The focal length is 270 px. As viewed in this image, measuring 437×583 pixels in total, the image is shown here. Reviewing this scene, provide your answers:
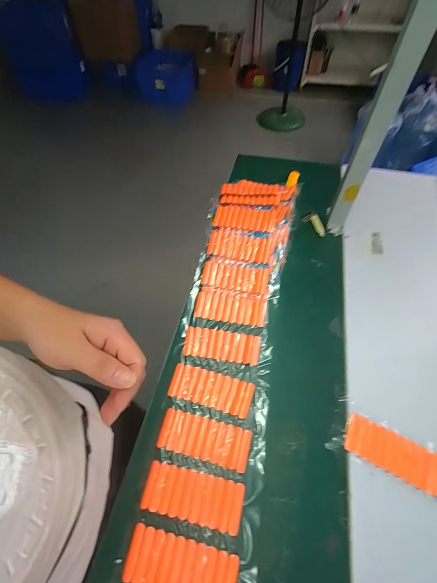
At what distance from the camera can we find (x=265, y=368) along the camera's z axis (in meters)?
0.524

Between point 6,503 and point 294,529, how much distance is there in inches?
15.25

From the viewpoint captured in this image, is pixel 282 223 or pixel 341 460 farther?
pixel 282 223

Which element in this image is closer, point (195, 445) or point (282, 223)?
point (195, 445)

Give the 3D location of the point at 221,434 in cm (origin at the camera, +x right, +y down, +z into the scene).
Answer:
(0.5, 24.7, 46.3)

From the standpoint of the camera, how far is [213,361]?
1.758 ft

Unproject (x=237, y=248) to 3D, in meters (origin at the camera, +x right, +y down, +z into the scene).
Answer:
(0.046, -0.103, 0.649)

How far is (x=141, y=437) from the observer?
0.461 meters

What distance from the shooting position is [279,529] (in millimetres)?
397

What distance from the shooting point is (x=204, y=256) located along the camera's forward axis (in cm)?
66.4

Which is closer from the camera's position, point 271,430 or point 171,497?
point 171,497

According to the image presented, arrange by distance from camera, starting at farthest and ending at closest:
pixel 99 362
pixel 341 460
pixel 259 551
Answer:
pixel 341 460 → pixel 259 551 → pixel 99 362

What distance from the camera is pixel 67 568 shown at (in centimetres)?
28.9

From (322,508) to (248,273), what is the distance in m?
0.443

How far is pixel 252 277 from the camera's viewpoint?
2.065 ft

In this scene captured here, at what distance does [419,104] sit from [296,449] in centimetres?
249.4

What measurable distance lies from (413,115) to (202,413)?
93.18 inches

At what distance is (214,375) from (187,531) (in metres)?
0.229

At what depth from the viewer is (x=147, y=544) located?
38.7 cm

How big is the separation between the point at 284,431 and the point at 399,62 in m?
0.650

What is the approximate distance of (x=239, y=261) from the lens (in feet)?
2.128

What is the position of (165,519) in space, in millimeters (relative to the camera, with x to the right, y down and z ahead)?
(-80, 340, 402)

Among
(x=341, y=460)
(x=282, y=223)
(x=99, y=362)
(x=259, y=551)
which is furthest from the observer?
(x=282, y=223)
